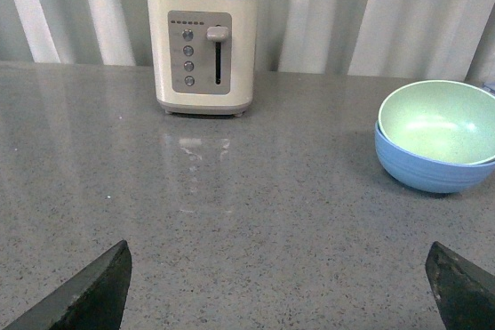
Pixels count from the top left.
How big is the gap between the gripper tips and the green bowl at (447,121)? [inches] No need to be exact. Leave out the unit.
17

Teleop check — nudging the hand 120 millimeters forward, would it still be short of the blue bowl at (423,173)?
yes

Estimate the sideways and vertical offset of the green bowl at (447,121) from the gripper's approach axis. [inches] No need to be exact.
10 right, 3 down

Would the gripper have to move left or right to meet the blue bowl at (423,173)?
right

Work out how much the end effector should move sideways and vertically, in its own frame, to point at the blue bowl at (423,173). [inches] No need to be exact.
7 right, 4 down

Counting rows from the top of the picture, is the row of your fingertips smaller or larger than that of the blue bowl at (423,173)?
larger

